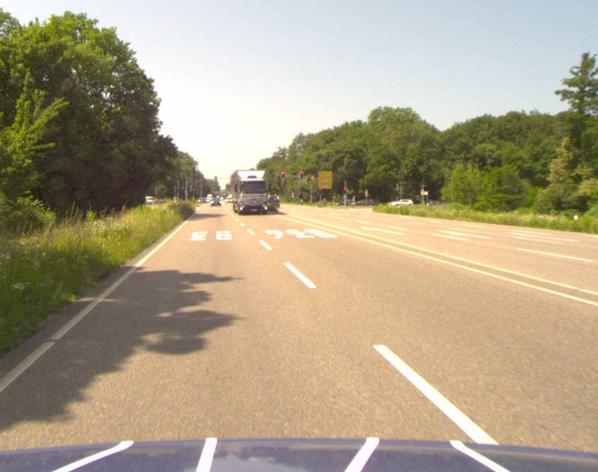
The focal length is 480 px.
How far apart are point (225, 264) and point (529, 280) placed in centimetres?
637

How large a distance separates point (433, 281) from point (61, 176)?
98.7 feet

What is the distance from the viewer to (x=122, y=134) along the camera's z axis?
3410 centimetres

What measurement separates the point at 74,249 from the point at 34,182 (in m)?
16.5

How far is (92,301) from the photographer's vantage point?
24.4ft

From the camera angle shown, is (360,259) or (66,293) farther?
(360,259)

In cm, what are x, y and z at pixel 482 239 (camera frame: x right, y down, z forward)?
(736, 6, 2205)

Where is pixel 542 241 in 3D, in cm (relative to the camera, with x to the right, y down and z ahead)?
(998, 12, 2286)

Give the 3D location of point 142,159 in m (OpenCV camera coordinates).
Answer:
(-12.09, -5.77, 34.23)

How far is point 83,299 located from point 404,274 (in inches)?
253

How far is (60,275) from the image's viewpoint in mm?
7857

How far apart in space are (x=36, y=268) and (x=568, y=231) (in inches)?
1212

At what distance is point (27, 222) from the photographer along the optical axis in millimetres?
22810

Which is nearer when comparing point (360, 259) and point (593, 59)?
point (360, 259)

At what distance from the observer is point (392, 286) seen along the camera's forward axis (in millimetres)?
9014

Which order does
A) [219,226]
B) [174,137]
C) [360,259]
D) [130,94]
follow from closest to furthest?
[360,259] → [219,226] → [130,94] → [174,137]

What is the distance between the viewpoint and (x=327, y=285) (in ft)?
29.8

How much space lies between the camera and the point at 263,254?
13678 millimetres

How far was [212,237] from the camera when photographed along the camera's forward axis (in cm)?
1921

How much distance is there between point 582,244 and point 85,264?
20.4 meters

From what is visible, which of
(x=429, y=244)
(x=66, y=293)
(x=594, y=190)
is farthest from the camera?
(x=594, y=190)

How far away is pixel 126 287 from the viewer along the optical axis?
867cm
